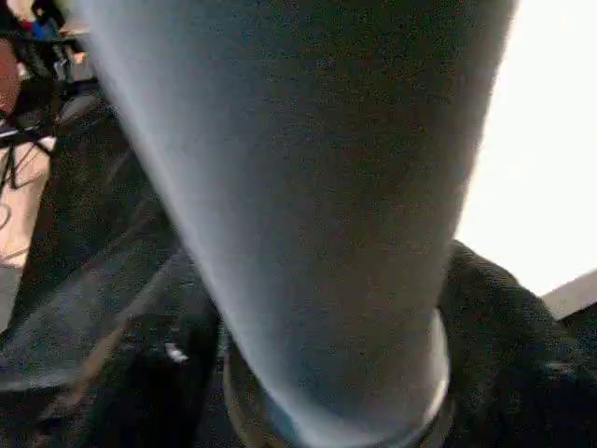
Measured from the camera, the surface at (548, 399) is 6 cm away.
